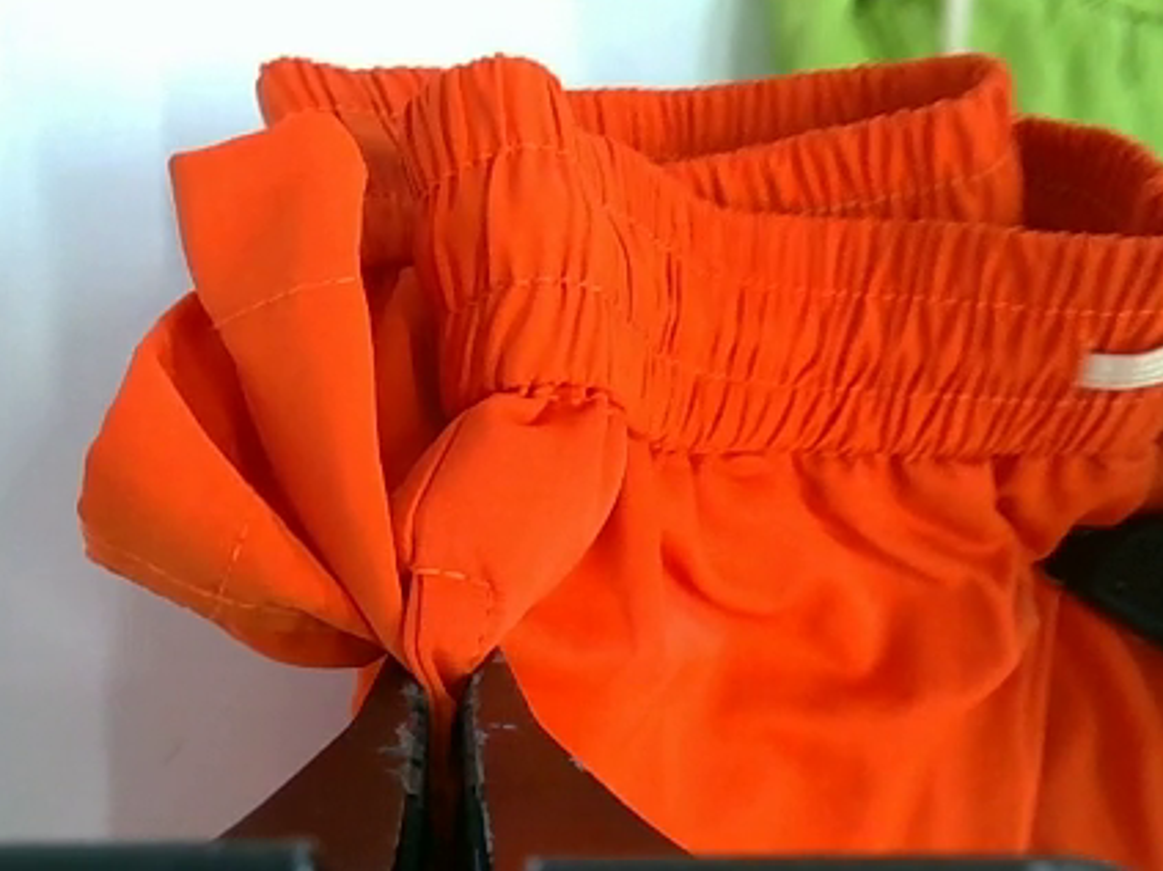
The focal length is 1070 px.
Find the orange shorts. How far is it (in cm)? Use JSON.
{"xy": [674, 394], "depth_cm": 19.6}
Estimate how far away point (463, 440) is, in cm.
14.8
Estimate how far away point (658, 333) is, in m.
0.187
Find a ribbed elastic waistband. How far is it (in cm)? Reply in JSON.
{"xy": [820, 262], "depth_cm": 19.5}
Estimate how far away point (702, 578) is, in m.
0.199
